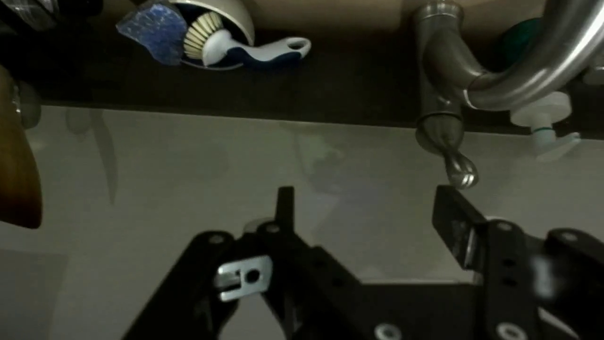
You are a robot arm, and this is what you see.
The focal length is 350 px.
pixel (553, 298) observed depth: 11.6 cm
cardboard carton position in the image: No cardboard carton in this image
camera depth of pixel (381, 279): 44.7 cm
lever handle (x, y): (458, 168)
